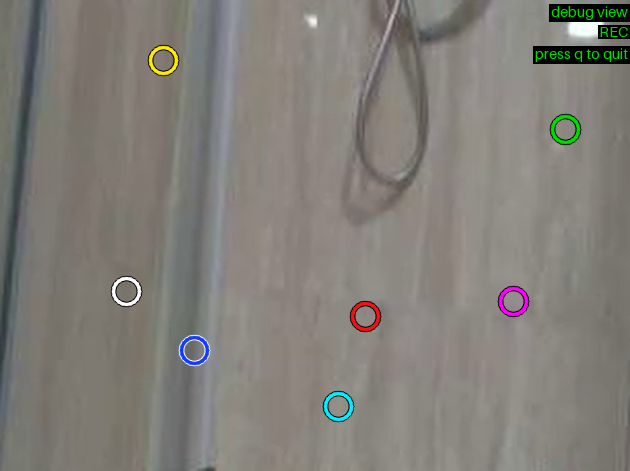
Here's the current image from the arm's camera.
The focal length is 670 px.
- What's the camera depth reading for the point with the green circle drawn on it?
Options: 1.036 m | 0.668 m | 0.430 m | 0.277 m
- 1.036 m
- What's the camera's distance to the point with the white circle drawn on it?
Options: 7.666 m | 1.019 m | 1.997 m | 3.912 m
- 1.019 m
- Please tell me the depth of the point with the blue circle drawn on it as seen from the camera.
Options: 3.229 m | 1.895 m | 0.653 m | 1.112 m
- 1.112 m
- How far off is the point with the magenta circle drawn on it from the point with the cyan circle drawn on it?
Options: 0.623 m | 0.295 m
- 0.295 m
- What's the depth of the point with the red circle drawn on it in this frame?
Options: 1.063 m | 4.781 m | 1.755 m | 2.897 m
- 1.063 m
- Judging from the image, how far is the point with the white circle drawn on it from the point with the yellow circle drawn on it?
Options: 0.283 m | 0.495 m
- 0.283 m
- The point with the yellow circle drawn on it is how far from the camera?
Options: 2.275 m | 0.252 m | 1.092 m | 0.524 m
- 1.092 m
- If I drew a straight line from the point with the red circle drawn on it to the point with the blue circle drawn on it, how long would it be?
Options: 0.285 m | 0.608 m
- 0.285 m
